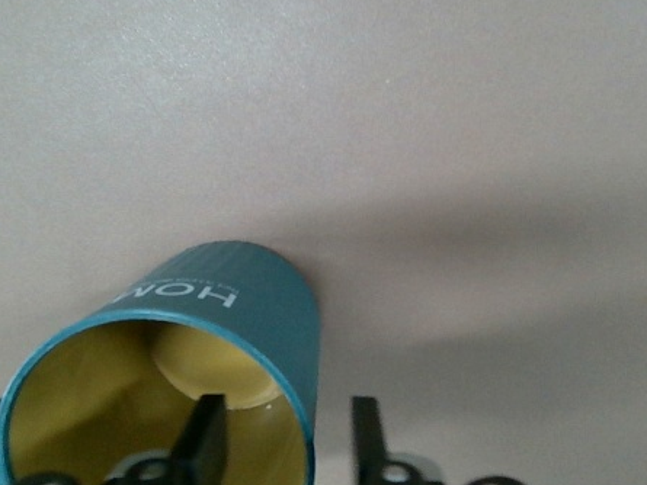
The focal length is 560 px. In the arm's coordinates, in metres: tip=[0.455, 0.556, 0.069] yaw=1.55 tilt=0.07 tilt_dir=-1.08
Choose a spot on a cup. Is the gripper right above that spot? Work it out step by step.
Cup: pixel (242, 302)
Spot straight below the gripper: (311, 338)
Gap right in the image: about -0.015 m
Gap up in the image: about 0.036 m
Image right, in the arm's axes = (cos(yaw), sin(yaw)) = (cos(1.55), sin(1.55)) = (0.021, 1.000)
Image up, in the arm's axes = (-sin(yaw), cos(yaw)) = (-1.000, 0.021)
Move = gap right * image right + gap up * image up = -0.015 * (0.021, 1.000) + 0.036 * (-1.000, 0.021) = (-0.036, -0.014) m
Goal = tip + move = (0.455, 0.556) + (-0.036, -0.014) = (0.419, 0.542) m
Distance to move = sqrt((-0.036)^2 + (-0.014)^2) = 0.039 m
Lined up (within 0.02 m)? 0.039 >= 0.02, so no
